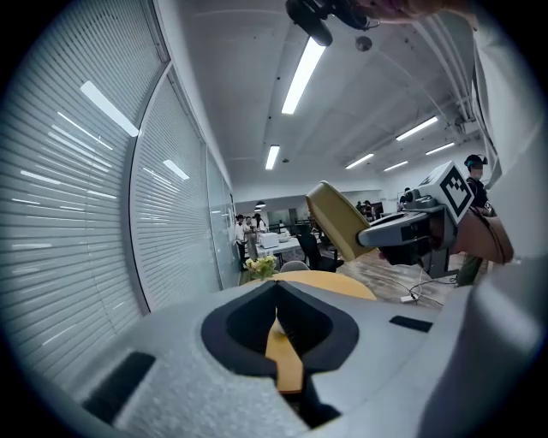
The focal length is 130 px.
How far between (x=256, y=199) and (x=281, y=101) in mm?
3475

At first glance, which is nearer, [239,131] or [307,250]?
[307,250]

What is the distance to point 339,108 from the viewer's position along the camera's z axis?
7.962 feet

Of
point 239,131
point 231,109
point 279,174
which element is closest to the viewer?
point 231,109

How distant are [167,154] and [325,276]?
1.498 meters

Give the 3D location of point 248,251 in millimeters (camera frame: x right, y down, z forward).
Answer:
(-866, 1129, 4322)

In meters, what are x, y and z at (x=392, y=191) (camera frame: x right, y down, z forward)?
(6.502, -1.493, 5.550)

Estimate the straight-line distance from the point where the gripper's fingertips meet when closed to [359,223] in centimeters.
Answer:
14.6

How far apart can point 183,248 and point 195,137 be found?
1227mm

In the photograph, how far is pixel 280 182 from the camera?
5.189m

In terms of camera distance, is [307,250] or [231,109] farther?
[231,109]

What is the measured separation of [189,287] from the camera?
2.420 feet

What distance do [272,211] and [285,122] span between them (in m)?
3.643

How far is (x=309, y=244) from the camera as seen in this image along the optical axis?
188.7 cm

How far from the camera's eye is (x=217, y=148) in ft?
7.866

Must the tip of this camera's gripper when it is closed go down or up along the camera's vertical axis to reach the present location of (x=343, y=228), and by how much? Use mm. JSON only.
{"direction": "up", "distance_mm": 37}

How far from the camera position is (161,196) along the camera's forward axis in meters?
0.598

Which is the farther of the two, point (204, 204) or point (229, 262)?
point (229, 262)

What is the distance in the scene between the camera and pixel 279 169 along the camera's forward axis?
5125 mm

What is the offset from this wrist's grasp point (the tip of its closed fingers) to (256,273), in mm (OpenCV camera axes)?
(-107, 260, 589)

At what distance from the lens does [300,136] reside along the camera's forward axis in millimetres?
3623

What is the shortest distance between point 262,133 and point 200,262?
11.556ft

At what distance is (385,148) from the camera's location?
162.22 inches

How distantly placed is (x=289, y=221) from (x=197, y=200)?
16.324ft

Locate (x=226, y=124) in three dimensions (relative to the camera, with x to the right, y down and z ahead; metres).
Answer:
(-1.147, -2.278, 2.623)

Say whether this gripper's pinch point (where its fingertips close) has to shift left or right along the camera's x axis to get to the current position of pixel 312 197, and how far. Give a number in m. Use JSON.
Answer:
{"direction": "right", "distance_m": 0.063}

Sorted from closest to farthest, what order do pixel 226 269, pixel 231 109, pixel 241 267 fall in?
pixel 226 269 < pixel 231 109 < pixel 241 267
